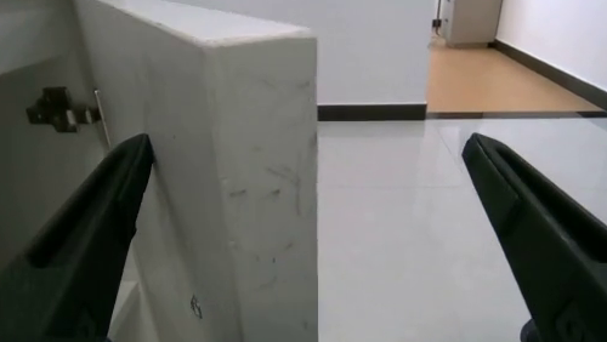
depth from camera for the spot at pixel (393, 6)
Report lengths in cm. 158
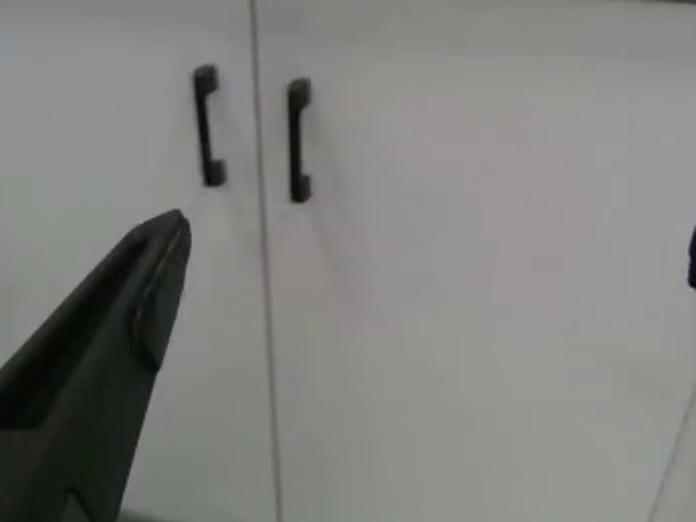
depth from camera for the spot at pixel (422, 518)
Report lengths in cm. 70
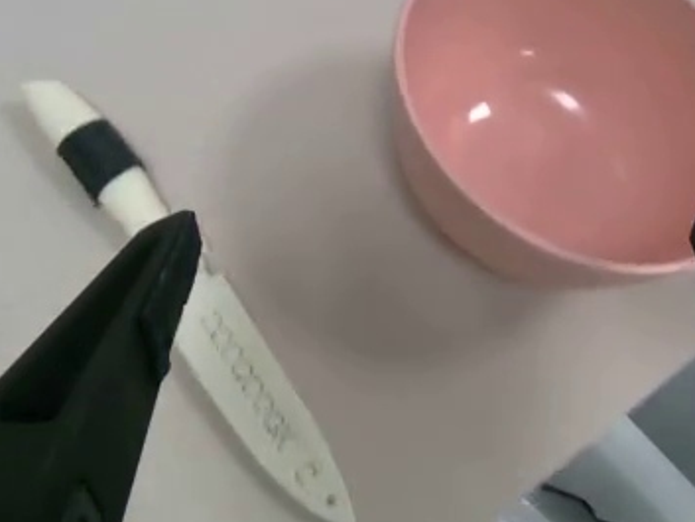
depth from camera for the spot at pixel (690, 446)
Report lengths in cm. 89
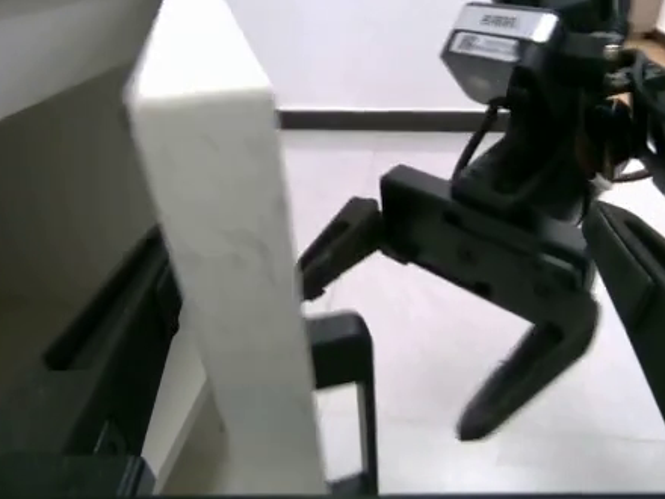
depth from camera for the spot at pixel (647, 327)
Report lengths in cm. 10
